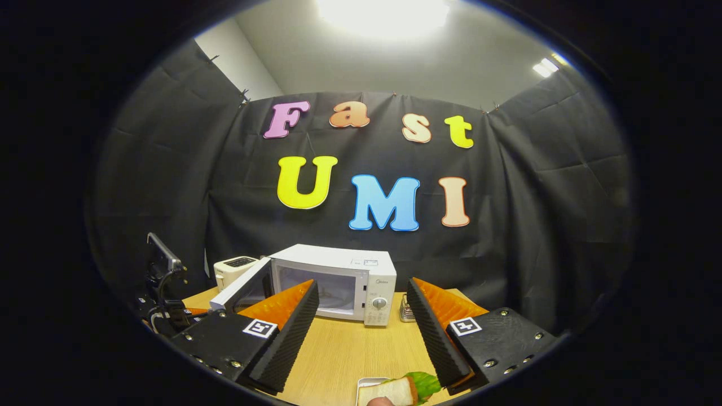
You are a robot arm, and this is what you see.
Depth of the surface at 482,107 from the viewer?
=> approx. 102.1 centimetres
Estimate, in the real 3D scene, the distance from the surface at 393,149 to the surface at 253,138.
=> approx. 85.1 centimetres
Seen from the camera, which is farther off, the surface at 393,149 or the surface at 400,312?
=> the surface at 393,149
Could you estimate how far the surface at 349,224 is from the camera?
=> approx. 85.2 centimetres
Judging from the image, how far is the surface at 400,312 from the surface at 482,107?
=> approx. 166.9 centimetres
Give the depth of the surface at 492,186 relative to the camera.
=> approx. 86.3 centimetres
